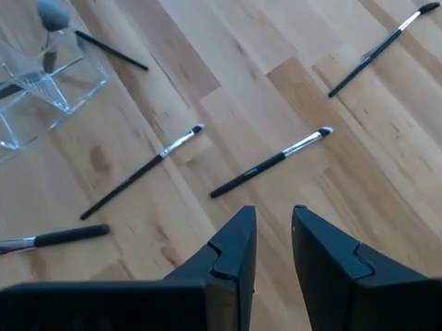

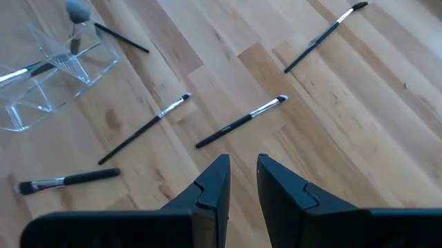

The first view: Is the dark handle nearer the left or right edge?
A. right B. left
B
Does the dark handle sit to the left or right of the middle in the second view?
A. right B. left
B
